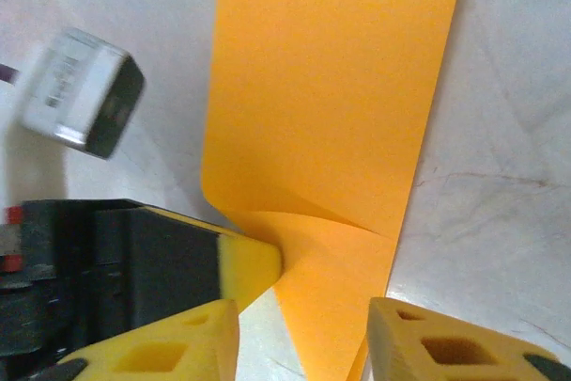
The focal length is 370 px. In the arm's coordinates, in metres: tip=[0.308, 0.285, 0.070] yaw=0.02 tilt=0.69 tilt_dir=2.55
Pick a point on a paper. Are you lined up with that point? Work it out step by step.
Paper: at (329, 94)
Going straight down, the gripper lands at: (389, 259)
Offset right in the picture ~ -0.024 m
Offset up in the picture ~ 0.064 m
Picture right, in the arm's axes = (cos(yaw), sin(yaw)) = (cos(0.02), sin(0.02)) = (1.000, 0.020)
Picture up, in the arm's axes = (-sin(yaw), cos(yaw)) = (-0.020, 1.000)
Move = offset right * picture right + offset up * picture up = -0.024 * (1.000, 0.020) + 0.064 * (-0.020, 1.000) = (-0.025, 0.064) m
Goal = tip + move = (0.308, 0.285) + (-0.025, 0.064) = (0.283, 0.349) m
Distance to move = sqrt((-0.025)**2 + 0.064**2) = 0.069 m
Lined up (within 0.02 m)? 0.069 >= 0.02, so no
